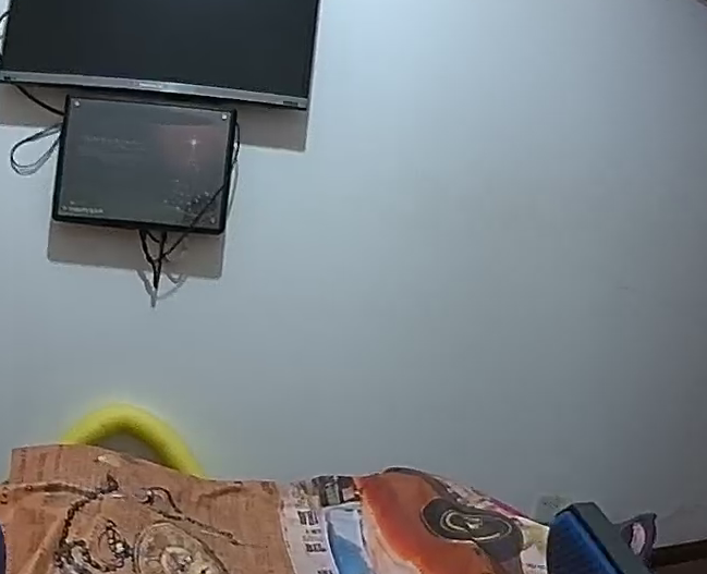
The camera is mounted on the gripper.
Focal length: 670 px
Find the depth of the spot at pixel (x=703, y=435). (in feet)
6.8

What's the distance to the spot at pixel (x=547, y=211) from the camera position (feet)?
6.0

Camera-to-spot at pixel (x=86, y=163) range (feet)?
4.6

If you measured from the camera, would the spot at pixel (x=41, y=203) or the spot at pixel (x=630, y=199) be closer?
spot at pixel (x=41, y=203)

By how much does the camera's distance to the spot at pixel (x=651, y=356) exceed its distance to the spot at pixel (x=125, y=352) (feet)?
1.5

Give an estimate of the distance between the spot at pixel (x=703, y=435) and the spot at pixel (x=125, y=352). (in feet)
6.2

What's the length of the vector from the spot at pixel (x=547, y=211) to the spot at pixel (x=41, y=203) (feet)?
4.3

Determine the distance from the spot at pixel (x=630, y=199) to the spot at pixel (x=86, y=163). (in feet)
5.0

